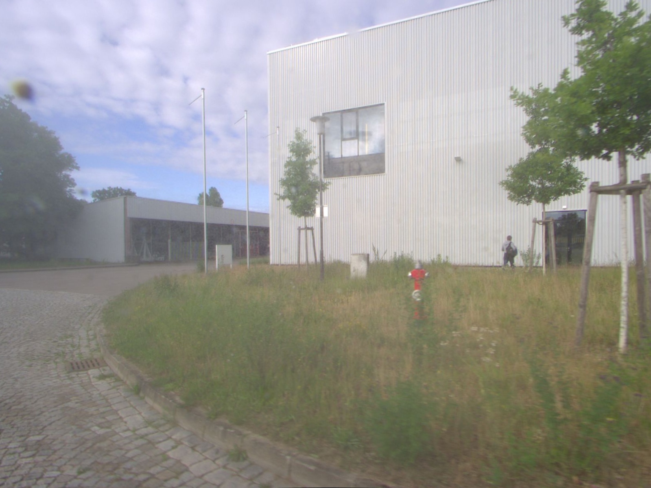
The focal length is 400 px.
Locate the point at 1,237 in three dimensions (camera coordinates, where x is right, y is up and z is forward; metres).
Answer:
(-30.09, 0.56, 37.25)

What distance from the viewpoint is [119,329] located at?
709cm

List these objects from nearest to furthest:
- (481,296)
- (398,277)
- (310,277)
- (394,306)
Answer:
1. (394,306)
2. (481,296)
3. (398,277)
4. (310,277)

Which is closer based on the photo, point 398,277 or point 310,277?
point 398,277

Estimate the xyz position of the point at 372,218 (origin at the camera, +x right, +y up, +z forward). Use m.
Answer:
(2.94, 1.53, 25.14)

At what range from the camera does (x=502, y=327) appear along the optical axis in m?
6.36

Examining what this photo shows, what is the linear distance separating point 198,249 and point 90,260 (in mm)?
12054

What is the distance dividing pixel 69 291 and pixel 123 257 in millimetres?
22483

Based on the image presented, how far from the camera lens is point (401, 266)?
561 inches

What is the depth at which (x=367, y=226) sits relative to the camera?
25279mm

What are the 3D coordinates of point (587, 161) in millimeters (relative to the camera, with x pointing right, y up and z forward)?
(3546, 1073, 5417)

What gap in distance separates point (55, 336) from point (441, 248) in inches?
785

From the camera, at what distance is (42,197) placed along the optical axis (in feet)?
96.1

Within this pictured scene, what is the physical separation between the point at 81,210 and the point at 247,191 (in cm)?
2317

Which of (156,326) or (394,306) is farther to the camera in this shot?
(394,306)

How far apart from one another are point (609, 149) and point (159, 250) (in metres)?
40.2

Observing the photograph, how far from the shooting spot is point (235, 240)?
4818 cm

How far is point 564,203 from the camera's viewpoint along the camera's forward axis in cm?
2083

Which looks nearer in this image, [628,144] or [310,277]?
[628,144]

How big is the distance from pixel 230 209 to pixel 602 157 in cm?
4421

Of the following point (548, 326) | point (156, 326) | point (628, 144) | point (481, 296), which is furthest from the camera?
point (481, 296)

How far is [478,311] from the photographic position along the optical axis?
760cm

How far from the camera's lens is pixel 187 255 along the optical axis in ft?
134
